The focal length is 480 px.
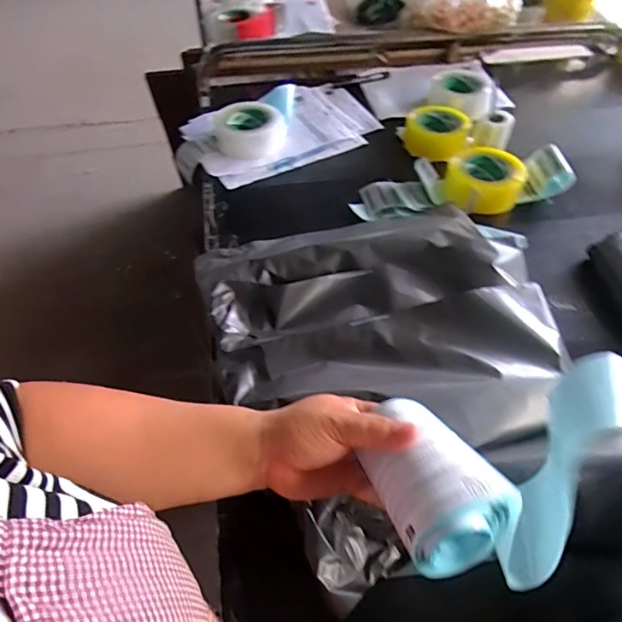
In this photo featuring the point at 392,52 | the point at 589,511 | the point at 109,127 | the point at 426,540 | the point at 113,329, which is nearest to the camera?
the point at 426,540

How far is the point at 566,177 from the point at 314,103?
0.522m

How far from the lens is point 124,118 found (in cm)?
249.9

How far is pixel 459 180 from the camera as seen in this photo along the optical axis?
820mm

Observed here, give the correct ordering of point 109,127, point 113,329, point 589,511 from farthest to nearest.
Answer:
point 109,127 → point 113,329 → point 589,511

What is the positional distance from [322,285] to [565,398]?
0.312 meters

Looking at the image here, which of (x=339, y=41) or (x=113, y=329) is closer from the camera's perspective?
(x=339, y=41)

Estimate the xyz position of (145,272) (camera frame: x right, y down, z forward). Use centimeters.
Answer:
(-65.6, -14.8, 189.8)

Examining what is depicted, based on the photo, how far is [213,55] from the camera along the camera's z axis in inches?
41.95

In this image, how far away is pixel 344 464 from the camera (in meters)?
0.374

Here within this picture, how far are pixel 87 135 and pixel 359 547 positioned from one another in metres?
2.562

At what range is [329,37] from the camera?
1153 millimetres

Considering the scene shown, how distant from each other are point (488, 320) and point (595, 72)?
1032 millimetres

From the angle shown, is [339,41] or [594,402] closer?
[594,402]

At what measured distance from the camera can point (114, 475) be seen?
340 mm

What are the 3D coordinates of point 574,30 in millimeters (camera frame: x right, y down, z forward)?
(620, -659, 1174)

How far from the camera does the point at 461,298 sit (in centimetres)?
57.7

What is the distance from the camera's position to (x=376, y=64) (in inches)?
44.83

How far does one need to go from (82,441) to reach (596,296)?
26.96 inches

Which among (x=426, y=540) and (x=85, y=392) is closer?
(x=426, y=540)

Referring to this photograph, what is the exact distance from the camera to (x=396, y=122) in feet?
3.229

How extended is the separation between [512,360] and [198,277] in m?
0.422

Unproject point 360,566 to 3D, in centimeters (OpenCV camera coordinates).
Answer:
(4.6, 24.0, 44.1)
